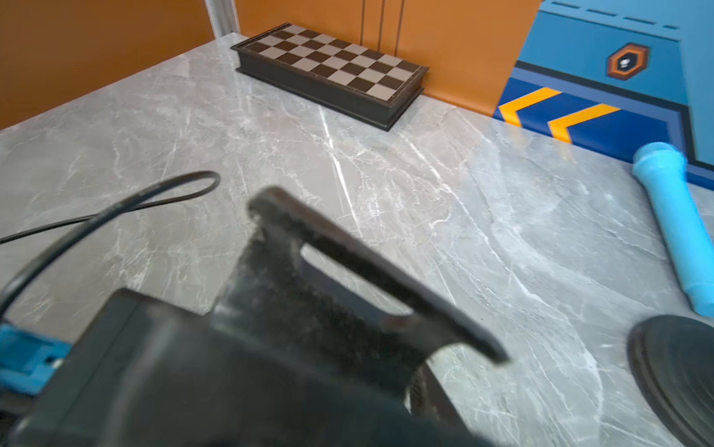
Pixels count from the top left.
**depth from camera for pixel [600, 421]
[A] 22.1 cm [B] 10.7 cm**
A

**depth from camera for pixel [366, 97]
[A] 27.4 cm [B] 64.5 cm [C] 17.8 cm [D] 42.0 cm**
D

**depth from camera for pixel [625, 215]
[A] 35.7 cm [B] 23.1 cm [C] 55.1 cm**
A

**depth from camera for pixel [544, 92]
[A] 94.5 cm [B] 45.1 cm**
B

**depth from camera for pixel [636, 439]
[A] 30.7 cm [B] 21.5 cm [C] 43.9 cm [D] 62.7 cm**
B

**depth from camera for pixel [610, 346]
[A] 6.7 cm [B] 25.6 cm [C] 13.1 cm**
B

